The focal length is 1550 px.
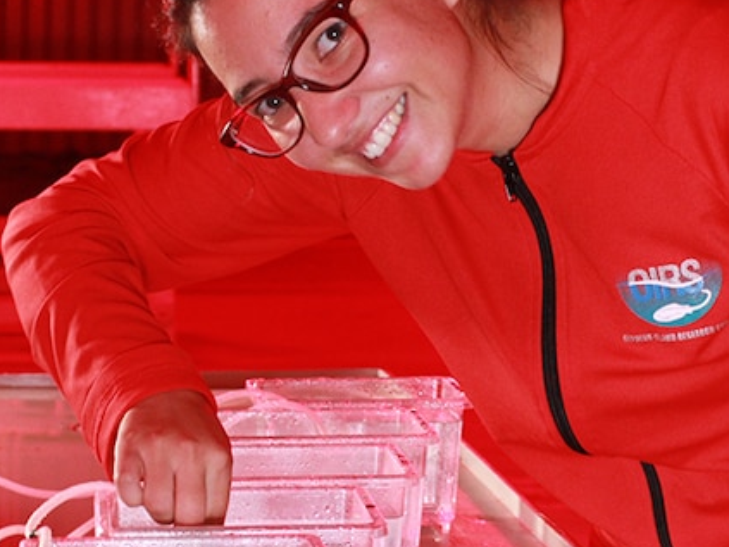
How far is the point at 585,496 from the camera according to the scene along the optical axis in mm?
1265

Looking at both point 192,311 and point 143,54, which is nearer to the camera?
point 192,311

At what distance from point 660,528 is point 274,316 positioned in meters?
3.45

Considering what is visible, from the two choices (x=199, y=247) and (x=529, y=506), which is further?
(x=199, y=247)

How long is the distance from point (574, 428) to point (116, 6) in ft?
26.5

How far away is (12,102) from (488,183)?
2.63 meters

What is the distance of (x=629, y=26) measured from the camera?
42.0 inches

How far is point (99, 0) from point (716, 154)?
8239mm

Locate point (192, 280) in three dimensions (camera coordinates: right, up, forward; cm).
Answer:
(-16, -1, 147)

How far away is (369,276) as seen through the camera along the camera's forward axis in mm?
5420

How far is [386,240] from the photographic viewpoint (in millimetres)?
1301

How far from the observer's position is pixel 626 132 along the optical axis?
3.54 ft

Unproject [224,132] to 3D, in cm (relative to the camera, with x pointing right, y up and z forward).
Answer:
(-10, 10, 112)

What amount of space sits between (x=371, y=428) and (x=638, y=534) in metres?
0.26

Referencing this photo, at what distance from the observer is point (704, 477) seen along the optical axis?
3.92 feet

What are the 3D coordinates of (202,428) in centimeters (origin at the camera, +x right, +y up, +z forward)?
(-10, -10, 100)

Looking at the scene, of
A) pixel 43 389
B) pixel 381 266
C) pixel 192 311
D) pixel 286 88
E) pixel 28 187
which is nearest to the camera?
pixel 286 88

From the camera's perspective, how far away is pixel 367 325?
4.54m

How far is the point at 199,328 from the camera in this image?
4.44 m

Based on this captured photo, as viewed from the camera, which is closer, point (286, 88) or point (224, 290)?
point (286, 88)

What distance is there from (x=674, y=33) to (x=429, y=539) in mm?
401

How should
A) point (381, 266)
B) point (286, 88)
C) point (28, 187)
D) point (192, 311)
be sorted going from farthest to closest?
1. point (28, 187)
2. point (192, 311)
3. point (381, 266)
4. point (286, 88)

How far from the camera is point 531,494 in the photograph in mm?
2928
